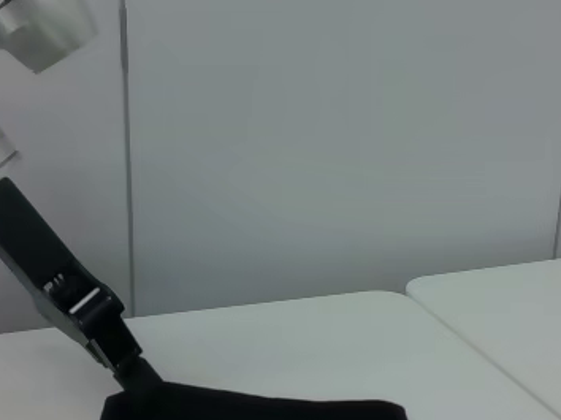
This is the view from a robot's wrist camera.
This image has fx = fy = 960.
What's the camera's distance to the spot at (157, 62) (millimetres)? Its depth is about 722 mm.
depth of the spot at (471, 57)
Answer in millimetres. Roughly 793 mm from the viewpoint.
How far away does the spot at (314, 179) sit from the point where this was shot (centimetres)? 79.1 cm, roughly.
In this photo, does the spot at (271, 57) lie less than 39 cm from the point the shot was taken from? No
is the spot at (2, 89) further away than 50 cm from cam Yes
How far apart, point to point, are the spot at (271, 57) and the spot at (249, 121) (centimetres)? Close to 5.3 cm.
